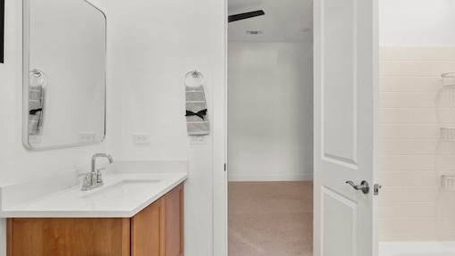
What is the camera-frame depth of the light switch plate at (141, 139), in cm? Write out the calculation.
Edges: (132, 139), (150, 139)
Physical size across the line of sight ≈ 12.7 cm
Size in the image = 150 − 132 = 18 px
Focal length ≈ 320 px
Distance from the camera = focal length × physical size ÷ size in the image = 320 × 12.7 ÷ 18 = 225.8 cm
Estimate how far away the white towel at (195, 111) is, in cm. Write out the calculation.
Edges: (193, 86), (199, 136)
Physical size across the line of sight ≈ 35.9 cm
Size in the image = √((199 − 193)² + (136 − 86)²) = 50 px
Distance from the camera = focal length × physical size ÷ size in the image = 320 × 35.9 ÷ 50 = 229.8 cm
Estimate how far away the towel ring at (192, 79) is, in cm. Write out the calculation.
Edges: (183, 79), (203, 79)
Physical size across the line of sight ≈ 14.7 cm
Size in the image = 203 − 183 = 20 px
Distance from the camera = focal length × physical size ÷ size in the image = 320 × 14.7 ÷ 20 = 235.2 cm
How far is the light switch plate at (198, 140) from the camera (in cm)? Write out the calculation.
Edges: (189, 140), (206, 140)
Physical size across the line of sight ≈ 12.7 cm
Size in the image = 206 − 189 = 17 px
Distance from the camera = focal length × physical size ÷ size in the image = 320 × 12.7 ÷ 17 = 239.1 cm
